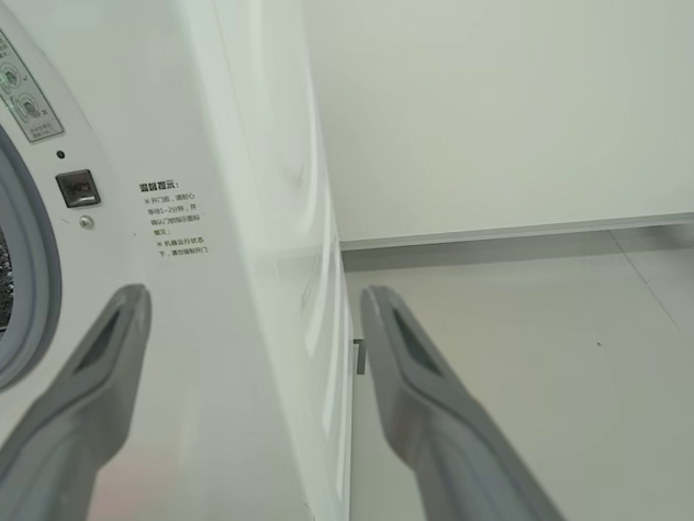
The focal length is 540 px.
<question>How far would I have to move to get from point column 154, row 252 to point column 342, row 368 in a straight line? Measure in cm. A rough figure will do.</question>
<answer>About 40 centimetres, straight-line.</answer>
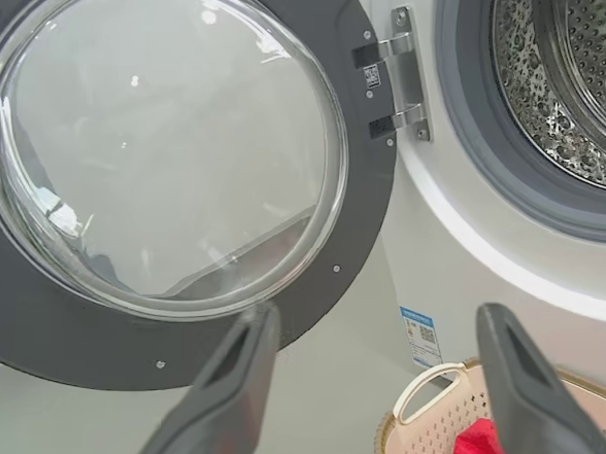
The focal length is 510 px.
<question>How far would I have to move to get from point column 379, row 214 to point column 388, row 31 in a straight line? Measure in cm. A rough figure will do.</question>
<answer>About 17 centimetres, straight-line.</answer>
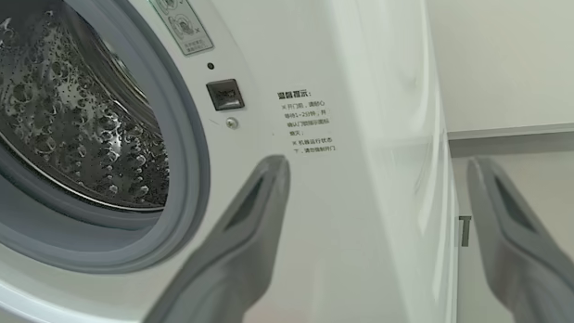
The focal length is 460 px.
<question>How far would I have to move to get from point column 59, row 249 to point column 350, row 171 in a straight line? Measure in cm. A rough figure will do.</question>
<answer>About 30 centimetres, straight-line.</answer>
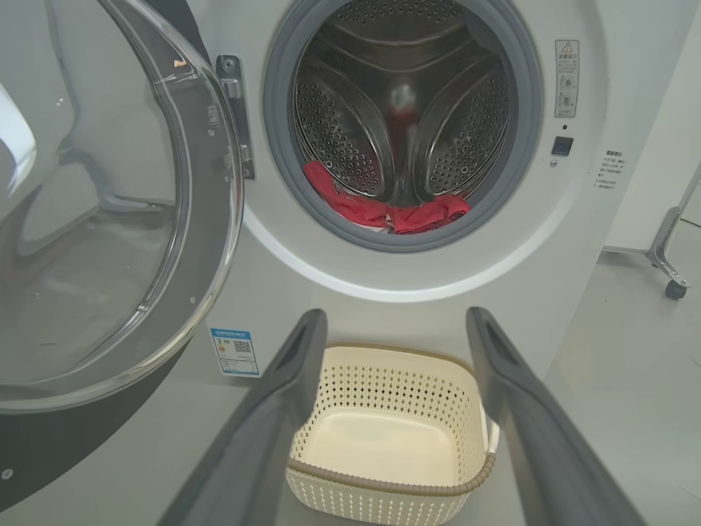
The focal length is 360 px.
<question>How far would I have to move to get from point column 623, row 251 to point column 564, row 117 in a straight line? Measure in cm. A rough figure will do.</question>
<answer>About 92 centimetres, straight-line.</answer>
